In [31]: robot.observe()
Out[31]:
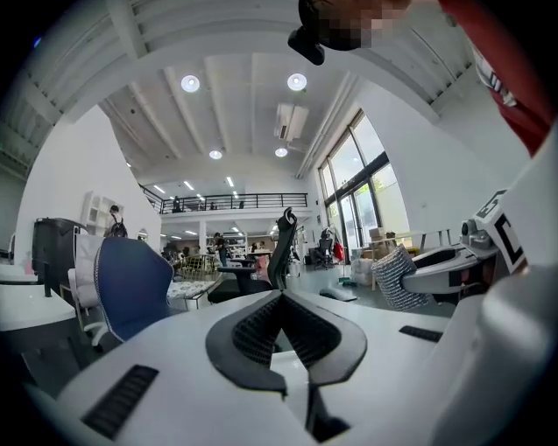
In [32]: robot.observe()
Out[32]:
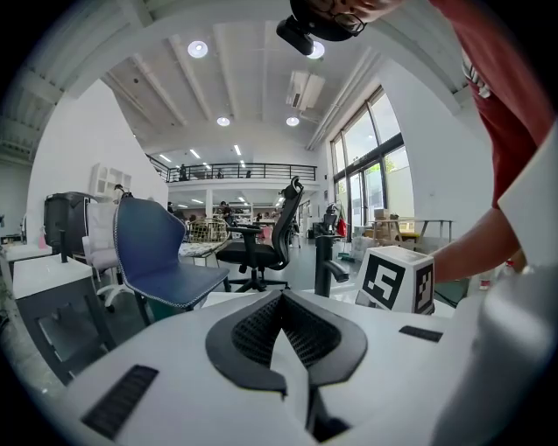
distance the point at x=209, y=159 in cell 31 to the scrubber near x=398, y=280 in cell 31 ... 7.76 metres
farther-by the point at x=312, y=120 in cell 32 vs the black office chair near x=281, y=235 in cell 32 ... 3.60 metres
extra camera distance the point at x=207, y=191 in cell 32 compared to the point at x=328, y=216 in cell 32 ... 1.30 metres
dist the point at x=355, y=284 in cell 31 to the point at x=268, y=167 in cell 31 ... 6.29 metres
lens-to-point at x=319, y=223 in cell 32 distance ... 5.29 metres
